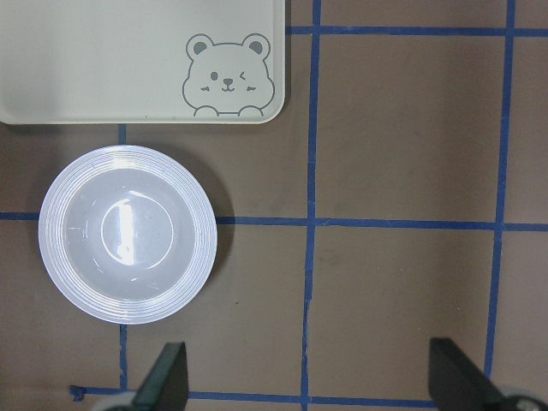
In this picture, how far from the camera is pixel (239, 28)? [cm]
49.2
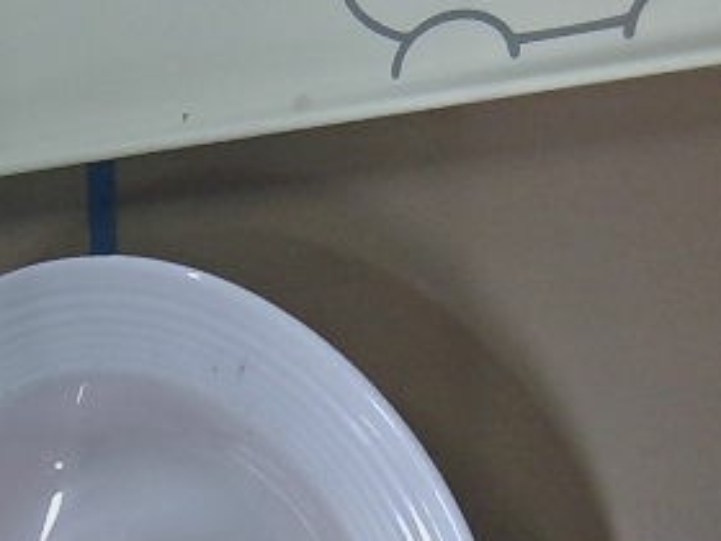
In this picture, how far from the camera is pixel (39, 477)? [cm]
33.2
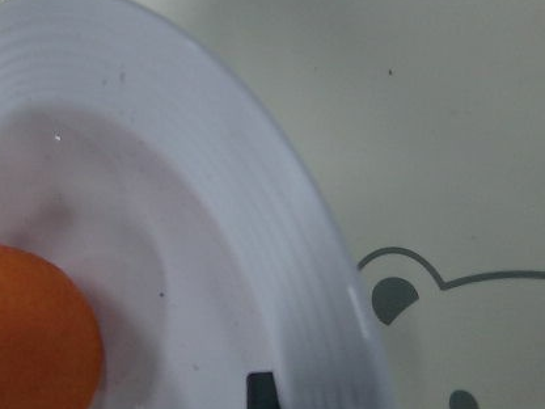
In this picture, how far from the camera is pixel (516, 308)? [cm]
18.3
